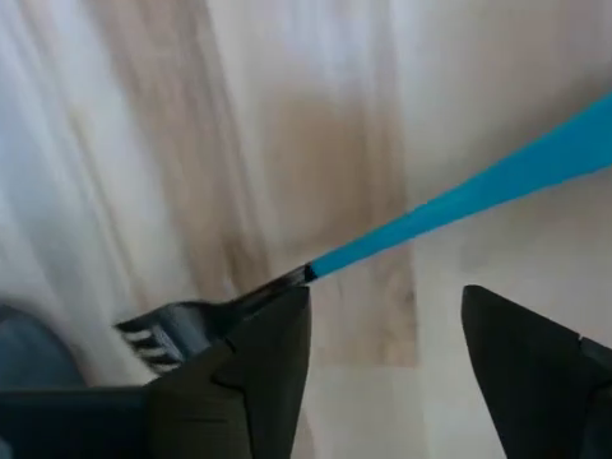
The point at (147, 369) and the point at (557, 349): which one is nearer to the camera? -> point at (557, 349)
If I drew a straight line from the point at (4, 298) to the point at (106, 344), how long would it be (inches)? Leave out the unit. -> 1.7
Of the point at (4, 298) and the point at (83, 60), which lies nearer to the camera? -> point at (83, 60)
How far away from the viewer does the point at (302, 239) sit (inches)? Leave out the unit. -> 4.9
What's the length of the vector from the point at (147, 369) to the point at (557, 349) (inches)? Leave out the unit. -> 5.9
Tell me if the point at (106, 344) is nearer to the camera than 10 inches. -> yes
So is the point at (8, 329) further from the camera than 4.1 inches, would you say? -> yes
